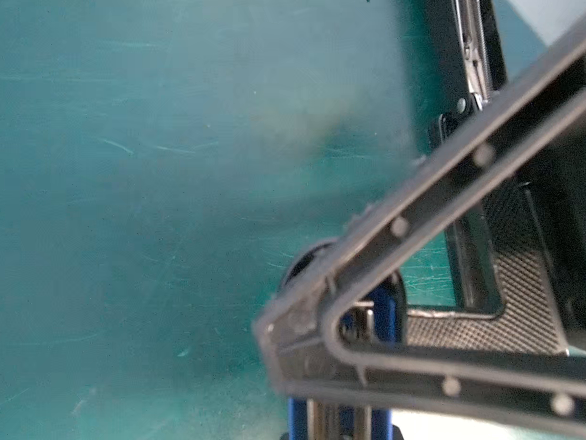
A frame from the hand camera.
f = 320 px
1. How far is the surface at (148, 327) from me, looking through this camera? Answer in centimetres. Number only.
14.8
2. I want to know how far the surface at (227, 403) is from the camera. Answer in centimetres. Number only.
14.4
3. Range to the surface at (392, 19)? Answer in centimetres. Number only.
17.7
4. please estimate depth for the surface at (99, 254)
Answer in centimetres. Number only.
15.3
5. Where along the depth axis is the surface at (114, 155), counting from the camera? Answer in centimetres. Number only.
16.0
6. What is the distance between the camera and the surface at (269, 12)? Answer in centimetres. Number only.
17.4
